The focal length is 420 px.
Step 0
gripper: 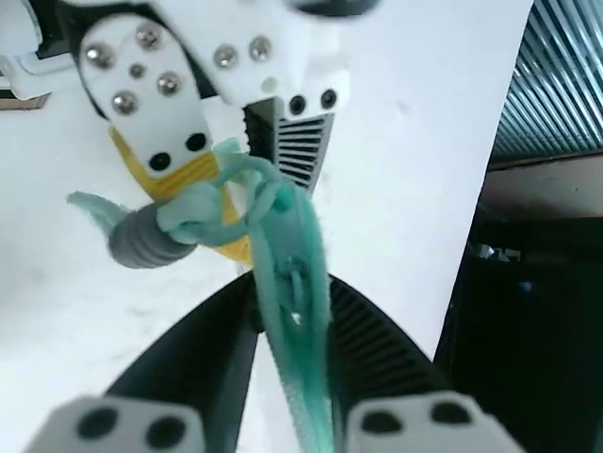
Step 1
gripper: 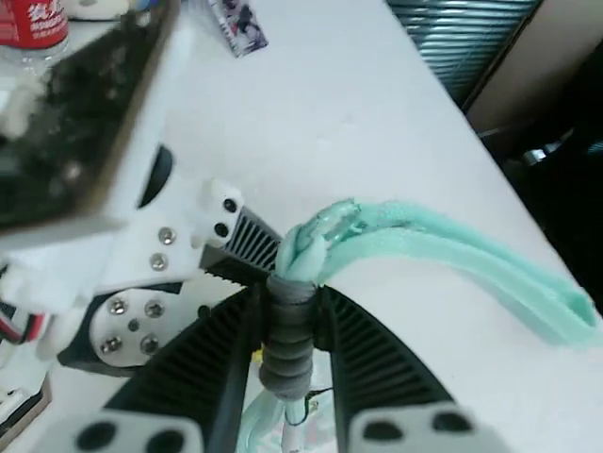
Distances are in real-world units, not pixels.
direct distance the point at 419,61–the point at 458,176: 185 mm
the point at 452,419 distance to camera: 78 mm
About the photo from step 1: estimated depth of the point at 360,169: 461 mm
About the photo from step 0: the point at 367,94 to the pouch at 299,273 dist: 395 mm
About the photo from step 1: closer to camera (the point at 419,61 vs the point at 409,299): the point at 409,299
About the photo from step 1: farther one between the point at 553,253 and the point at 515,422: the point at 553,253
